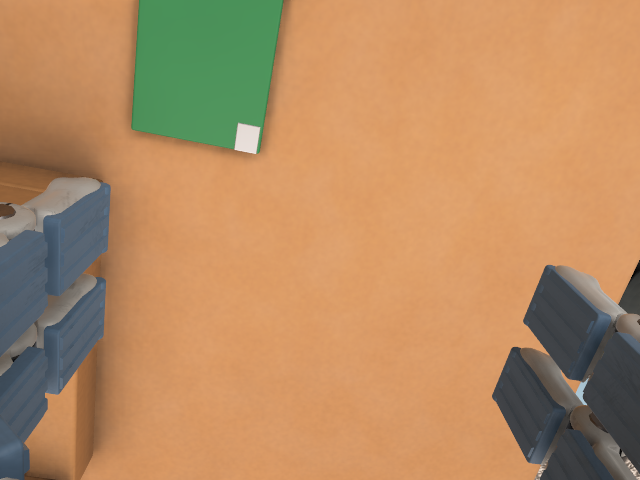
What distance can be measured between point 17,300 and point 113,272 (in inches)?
14.86

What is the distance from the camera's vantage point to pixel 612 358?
0.366 ft

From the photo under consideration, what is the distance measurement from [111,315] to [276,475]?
0.802 ft

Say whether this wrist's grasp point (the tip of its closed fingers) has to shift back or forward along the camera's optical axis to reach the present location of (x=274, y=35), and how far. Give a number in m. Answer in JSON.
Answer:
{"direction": "forward", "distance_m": 0.223}

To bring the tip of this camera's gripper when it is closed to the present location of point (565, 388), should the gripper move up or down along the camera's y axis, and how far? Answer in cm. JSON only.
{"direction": "down", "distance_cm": 2.3}

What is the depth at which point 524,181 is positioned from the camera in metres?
0.42

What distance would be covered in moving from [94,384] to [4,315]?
444mm

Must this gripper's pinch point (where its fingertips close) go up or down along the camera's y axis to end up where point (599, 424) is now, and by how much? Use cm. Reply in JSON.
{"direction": "down", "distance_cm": 2.8}

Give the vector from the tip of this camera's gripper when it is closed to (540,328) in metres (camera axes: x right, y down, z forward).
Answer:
(0.061, 0.007, -0.007)

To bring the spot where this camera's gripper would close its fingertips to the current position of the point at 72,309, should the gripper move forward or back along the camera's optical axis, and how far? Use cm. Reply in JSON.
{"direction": "back", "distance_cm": 2.1}

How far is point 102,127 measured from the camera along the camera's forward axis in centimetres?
40.2

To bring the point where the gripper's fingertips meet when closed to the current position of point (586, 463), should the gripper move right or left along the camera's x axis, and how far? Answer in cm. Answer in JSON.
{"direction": "right", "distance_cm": 6.0}

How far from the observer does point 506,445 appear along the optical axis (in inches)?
21.06

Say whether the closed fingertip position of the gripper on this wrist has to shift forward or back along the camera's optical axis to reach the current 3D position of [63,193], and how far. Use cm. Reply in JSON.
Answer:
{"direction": "back", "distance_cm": 2.9}

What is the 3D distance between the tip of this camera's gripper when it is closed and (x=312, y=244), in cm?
29.6

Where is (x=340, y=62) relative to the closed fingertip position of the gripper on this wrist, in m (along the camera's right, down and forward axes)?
(0.016, -0.151, 0.239)

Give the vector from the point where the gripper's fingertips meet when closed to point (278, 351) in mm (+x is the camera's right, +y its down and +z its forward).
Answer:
(-39, 88, 337)

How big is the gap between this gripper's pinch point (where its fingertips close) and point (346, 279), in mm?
311

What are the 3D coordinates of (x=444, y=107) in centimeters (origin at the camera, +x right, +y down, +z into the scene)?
(9.7, -10.4, 40.1)

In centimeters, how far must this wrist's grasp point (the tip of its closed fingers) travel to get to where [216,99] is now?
28.0
